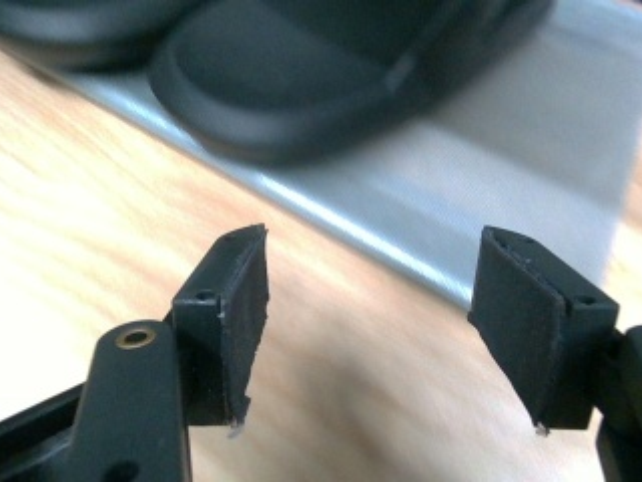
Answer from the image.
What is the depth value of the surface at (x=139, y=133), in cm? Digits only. 18
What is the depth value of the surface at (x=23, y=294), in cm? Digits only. 14
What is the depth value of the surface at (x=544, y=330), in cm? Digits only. 7
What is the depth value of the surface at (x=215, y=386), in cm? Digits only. 7
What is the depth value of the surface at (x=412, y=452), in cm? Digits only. 12
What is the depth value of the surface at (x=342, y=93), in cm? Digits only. 16
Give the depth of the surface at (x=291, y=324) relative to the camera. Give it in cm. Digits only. 14
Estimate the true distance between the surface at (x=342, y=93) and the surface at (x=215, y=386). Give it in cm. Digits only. 12
